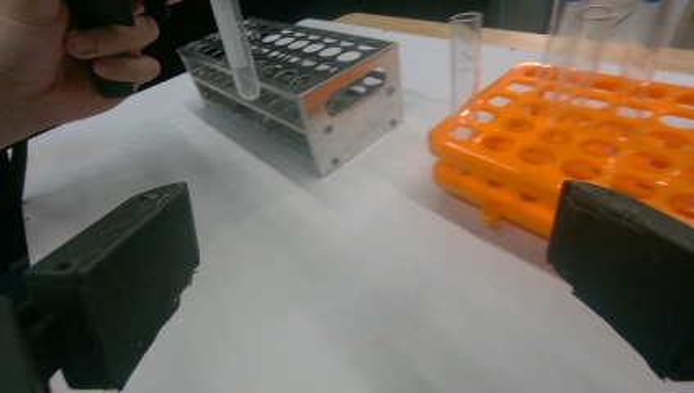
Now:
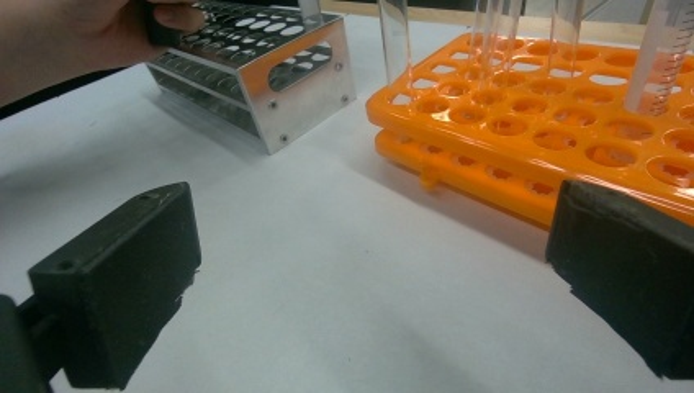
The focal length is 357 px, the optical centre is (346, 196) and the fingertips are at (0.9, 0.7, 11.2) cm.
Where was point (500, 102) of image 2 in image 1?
[565, 140]
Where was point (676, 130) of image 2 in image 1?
out of view
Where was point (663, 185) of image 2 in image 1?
out of view
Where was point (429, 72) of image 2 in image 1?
[487, 104]
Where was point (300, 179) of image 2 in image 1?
[354, 204]
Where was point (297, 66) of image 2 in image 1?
[350, 89]
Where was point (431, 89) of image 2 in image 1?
[492, 123]
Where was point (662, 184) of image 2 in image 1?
out of view
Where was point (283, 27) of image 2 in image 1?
[340, 51]
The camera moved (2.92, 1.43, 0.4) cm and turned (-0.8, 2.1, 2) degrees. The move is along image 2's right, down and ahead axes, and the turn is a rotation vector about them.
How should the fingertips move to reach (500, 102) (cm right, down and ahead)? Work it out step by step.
In image 1: (565, 140)
Lens distortion: small
Without the rotation = (565, 140) rotated by (0.8, -2.1, -2) degrees = (546, 129)
Shift in x = 546 − 500 = 46 px
Pixels from centre = 546 − 346 = 200 px
Depth = (focal length × move right − pixels from centre × move ahead) ÷ shift = (357 × 2.92 − 200 × 0.4) ÷ 46 = (1042.44 − 80) ÷ 46 = 962.44 ÷ 46 = 20.9 cm
Right of the camera = (x − centre x) × depth ÷ focal length = (500 − 346) × 20.9 ÷ 357 = 9.0 cm
Down from the camera = (y − centre y) × depth ÷ focal length = (102 − 196) × 20.9 ÷ 357 = -5.5 cm
From the fingertips = (right, down, depth) − fingertips = (9.0, -5.5, 20.9) − (0.9, 0.7, 11.2) = (8.1, -6.2, 9.7) cm
Between the fingers? no
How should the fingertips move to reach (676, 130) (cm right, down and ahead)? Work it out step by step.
In image 1: out of view, so can't triangulate
Depth by eye ≈ 15.3 cm
Right of the camera ≈ 14.3 cm
Down from the camera ≈ -2.9 cm
From the fingertips = (right, down, depth) − fingertips = (14.3, -2.9, 15.3) − (0.9, 0.7, 11.2) = (13.4, -3.6, 4.1) cm
Between the fingers? no
